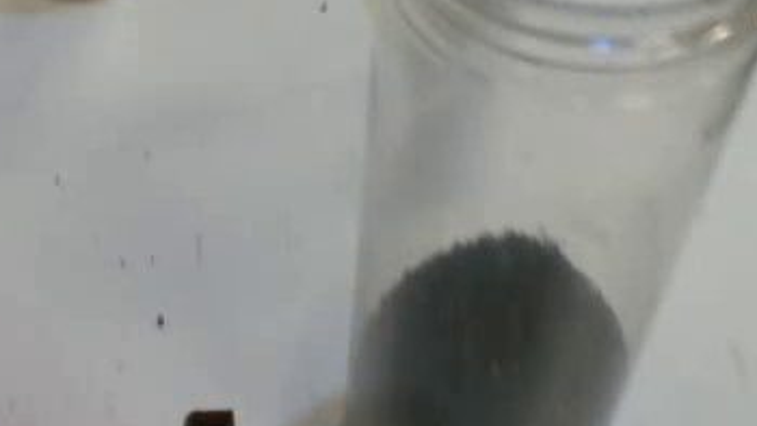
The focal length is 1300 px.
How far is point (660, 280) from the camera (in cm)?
24.9
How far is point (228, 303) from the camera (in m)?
0.370
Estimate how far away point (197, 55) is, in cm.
43.1
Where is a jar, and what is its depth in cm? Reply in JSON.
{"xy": [552, 102], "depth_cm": 19.9}
